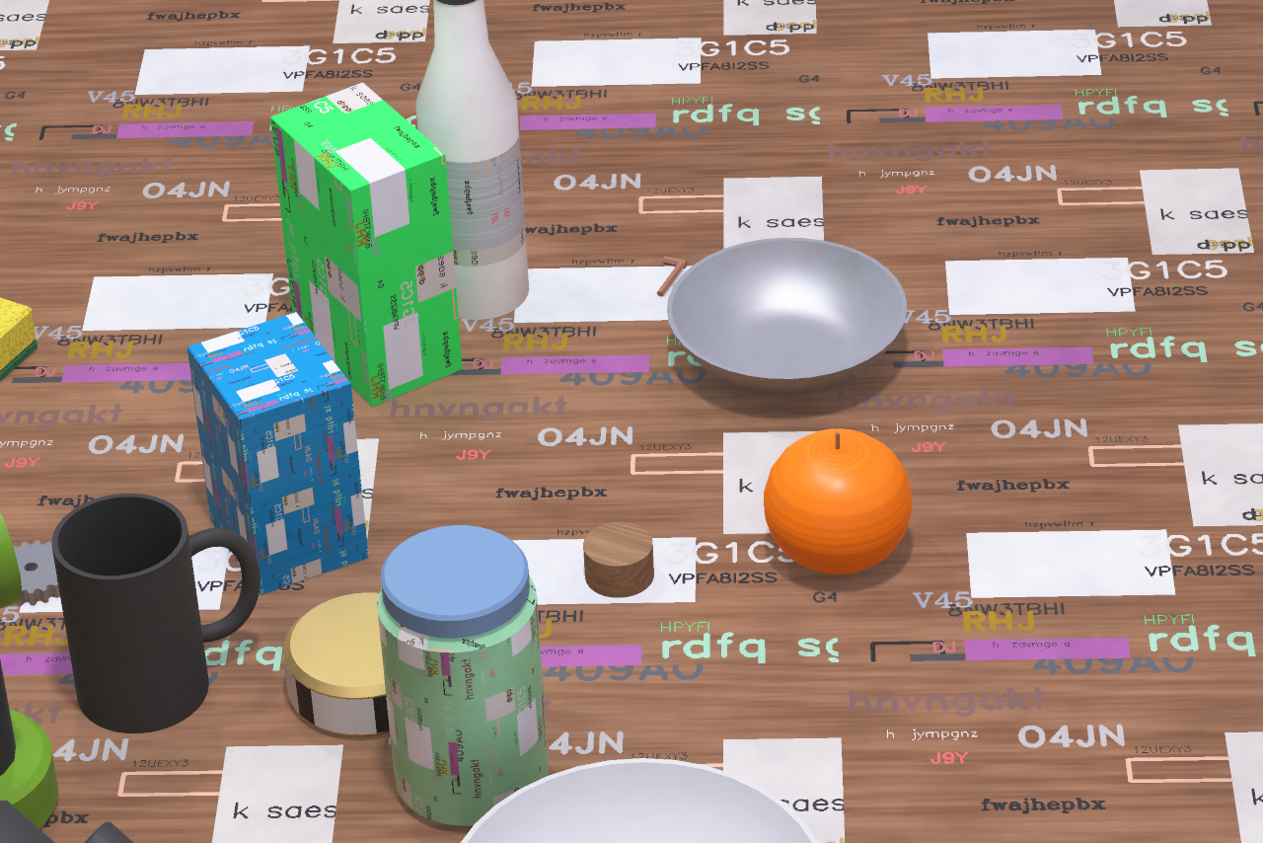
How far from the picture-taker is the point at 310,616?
2.073 metres

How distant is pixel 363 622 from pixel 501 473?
186 mm

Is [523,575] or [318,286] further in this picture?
[318,286]

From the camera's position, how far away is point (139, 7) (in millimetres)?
2645

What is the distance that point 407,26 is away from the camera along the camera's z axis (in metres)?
2.612

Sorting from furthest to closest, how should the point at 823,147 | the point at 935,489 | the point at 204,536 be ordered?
the point at 823,147
the point at 935,489
the point at 204,536

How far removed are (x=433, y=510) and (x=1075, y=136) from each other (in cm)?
54.0

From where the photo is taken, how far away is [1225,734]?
2.024m

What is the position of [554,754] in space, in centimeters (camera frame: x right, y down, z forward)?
(-4.1, 17.6, 203.1)

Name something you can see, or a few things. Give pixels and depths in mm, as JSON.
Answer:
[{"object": "bowl", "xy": [786, 314], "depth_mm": 2327}, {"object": "jar", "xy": [462, 671], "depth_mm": 1918}]

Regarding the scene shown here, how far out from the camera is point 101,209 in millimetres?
2451

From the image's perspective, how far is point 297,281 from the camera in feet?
7.559

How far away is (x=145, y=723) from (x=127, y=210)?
1.634 ft

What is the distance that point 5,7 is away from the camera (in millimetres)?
2651

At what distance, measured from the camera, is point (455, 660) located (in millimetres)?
1913

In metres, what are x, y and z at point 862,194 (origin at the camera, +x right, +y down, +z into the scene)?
(0.146, -0.143, 2.432)

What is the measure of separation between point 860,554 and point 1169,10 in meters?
0.647

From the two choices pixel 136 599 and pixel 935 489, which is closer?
pixel 136 599
